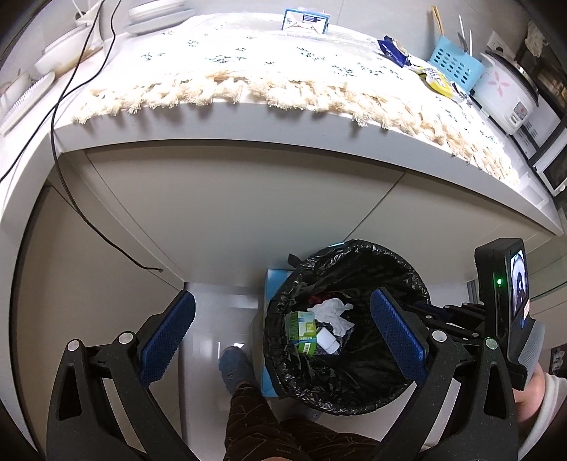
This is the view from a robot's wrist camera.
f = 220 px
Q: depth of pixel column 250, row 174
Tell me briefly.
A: 23.5 cm.
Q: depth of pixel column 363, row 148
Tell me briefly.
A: 17.1 cm.
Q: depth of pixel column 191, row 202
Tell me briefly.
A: 28.4 cm.
